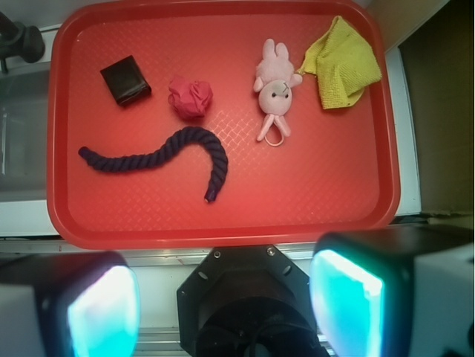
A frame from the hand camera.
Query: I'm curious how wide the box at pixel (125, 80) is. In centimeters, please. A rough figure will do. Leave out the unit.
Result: 4
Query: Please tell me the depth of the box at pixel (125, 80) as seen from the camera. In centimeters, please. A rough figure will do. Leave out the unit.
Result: 27
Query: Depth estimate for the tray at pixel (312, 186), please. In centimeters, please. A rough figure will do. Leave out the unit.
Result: 29
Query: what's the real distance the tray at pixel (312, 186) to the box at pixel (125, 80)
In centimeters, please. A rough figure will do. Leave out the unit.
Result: 25
